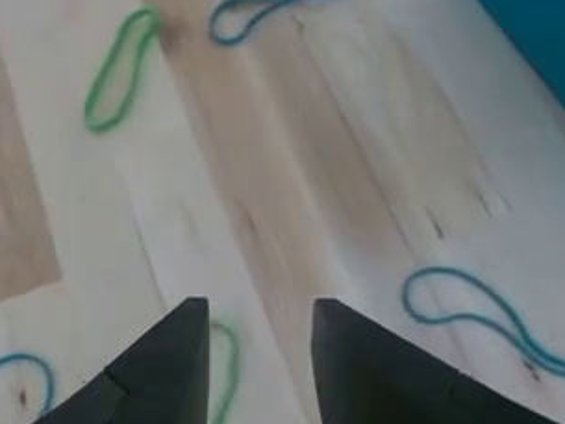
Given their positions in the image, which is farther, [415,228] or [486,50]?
[486,50]

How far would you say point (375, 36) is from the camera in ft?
1.127

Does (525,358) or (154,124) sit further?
(154,124)

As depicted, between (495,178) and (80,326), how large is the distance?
0.219m

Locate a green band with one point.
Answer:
(219, 365)

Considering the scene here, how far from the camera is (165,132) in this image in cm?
31.8

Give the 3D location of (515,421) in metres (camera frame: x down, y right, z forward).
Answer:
(0.022, 0.024, 0.066)

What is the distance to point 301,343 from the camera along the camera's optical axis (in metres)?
0.284

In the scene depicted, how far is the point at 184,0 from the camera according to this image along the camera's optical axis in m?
0.348

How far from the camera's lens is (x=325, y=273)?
0.970 ft

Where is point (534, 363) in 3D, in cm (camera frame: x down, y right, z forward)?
(6.9, 11.2, 28.5)

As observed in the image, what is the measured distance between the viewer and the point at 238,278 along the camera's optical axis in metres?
0.293

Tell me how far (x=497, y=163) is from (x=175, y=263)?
0.559 feet

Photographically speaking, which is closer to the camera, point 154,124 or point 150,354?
point 150,354

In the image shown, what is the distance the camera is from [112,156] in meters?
0.312

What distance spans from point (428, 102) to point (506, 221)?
0.073 m

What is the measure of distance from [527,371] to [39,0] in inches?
12.96

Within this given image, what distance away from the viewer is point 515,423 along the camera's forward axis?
0.066 m
